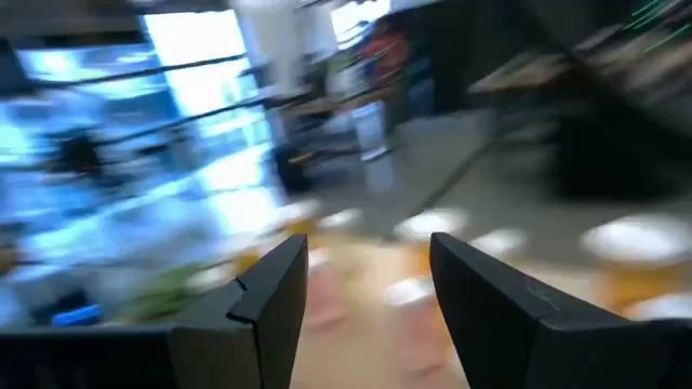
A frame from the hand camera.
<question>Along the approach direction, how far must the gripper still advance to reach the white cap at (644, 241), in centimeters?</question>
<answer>8.7 cm</answer>
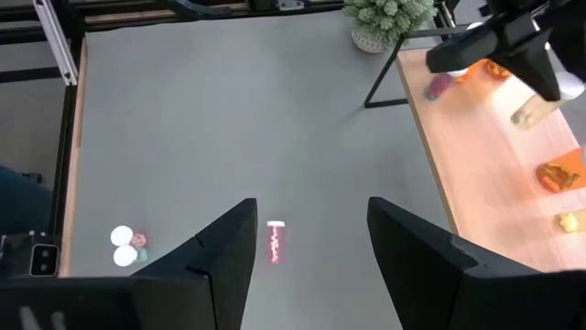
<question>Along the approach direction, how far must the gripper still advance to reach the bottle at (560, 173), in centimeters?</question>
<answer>21.7 cm</answer>
